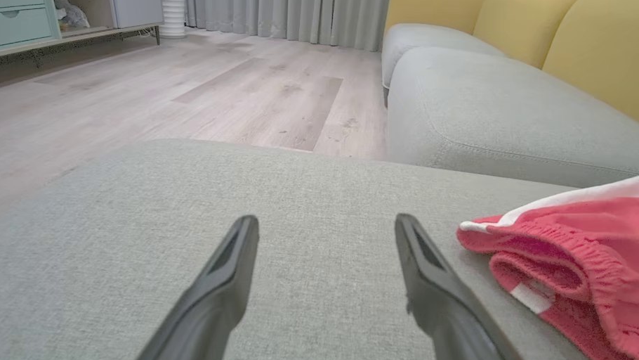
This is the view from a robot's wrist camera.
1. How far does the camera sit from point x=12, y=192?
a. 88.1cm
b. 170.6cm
a.
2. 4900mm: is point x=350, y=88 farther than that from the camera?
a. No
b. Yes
a.
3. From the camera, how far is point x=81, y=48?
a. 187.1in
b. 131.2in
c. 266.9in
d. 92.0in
d.
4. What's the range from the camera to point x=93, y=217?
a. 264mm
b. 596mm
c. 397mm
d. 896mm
a.
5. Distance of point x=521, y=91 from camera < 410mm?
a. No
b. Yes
a.
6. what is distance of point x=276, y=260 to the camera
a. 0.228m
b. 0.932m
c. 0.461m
a.
